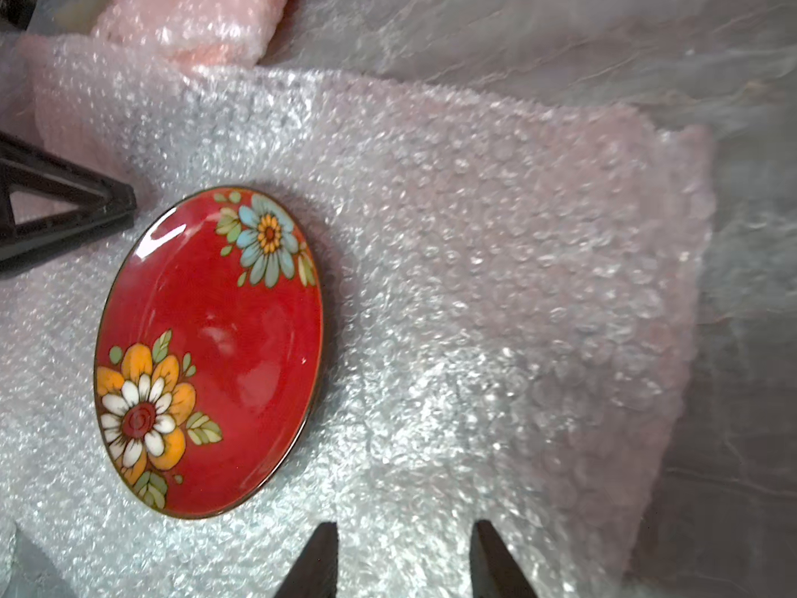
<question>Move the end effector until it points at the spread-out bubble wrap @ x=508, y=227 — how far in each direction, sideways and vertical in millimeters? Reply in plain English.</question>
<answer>That's 46 mm to the right and 51 mm up.</answer>
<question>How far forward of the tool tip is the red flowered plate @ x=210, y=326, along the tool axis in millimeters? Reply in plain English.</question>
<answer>131 mm.</answer>
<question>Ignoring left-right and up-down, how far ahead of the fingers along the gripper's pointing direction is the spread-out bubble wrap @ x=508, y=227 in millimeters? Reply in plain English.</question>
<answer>About 103 mm.</answer>
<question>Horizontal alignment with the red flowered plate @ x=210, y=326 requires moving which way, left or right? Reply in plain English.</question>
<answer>Left, judging by the image.</answer>
